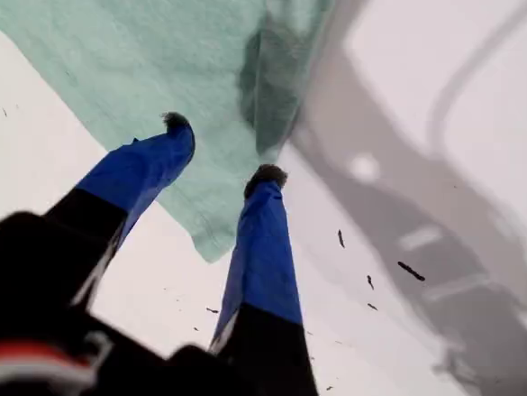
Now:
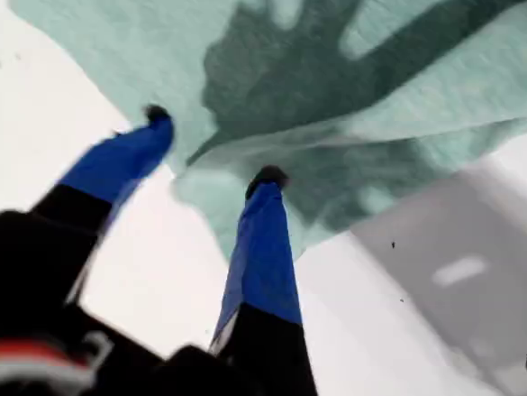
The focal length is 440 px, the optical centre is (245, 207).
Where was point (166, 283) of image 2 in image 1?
[127, 249]
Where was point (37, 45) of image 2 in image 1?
[25, 89]
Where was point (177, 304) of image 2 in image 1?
[138, 264]
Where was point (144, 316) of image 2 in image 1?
[118, 286]
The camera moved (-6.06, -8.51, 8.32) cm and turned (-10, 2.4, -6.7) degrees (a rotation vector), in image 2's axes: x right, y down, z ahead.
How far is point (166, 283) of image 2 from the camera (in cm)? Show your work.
In image 1: (127, 249)
Lens distortion: small
Corrected for the turn = (127, 249) rotated by (10, -2.4, 6.7) degrees = (107, 157)
Disparity in y = 157 − 283 = -126 px
Pixels from centre = 157 − 207 = -50 px
Depth = (focal length × move down − pixels from centre × move ahead) ÷ disparity = (440 × (-8.51) − (-50) × 8.32) ÷ (-126) = (-3744.4 − (-416)) ÷ (-126) = -3328.4 ÷ (-126) = 26.4 cm
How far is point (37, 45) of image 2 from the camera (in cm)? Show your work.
In image 1: (25, 89)
Lens distortion: small
Corrected for the turn = (25, 89) rotated by (10, -2.4, 6.7) degrees = (6, -31)
Disparity in y = -31 − 45 = -76 px
Pixels from centre = -31 − 207 = -238 px
Depth = (focal length × move down − pixels from centre × move ahead) ÷ disparity = (440 × (-8.51) − (-238) × 8.32) ÷ (-76) = (-3744.4 − (-1980.16)) ÷ (-76) = -1764.24 ÷ (-76) = 23.2 cm
